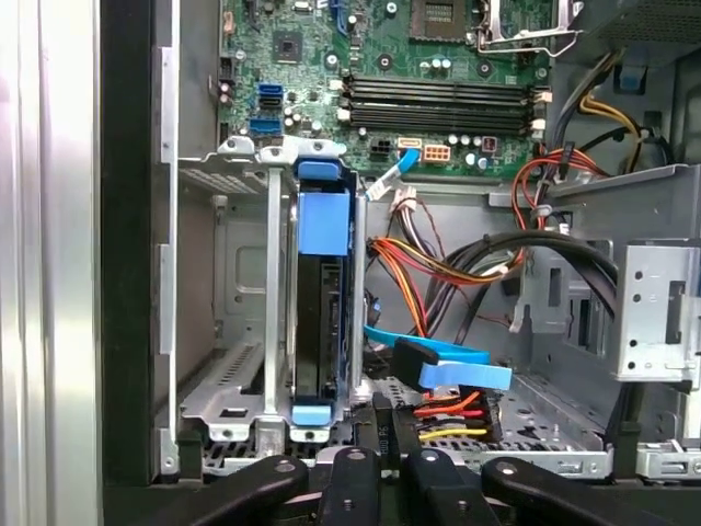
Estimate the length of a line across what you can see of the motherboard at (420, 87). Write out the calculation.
True size ≈ 23.5 cm
Endpoints: (218, 84), (542, 90)
Size in the image = √((542 - 218)² + (90 - 84)²) = 324 px
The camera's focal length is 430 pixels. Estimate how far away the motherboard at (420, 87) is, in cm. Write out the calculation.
Distance from the camera = focal length × true size / size in the image = 430 × 23.5 / 324 = 31.2 cm
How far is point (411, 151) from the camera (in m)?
0.285
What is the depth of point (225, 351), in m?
0.330
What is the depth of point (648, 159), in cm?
34.0
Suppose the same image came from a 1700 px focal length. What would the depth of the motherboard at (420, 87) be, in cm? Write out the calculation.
Distance from the camera = focal length × true size / size in the image = 1700 × 23.5 / 324 = 123.3 cm
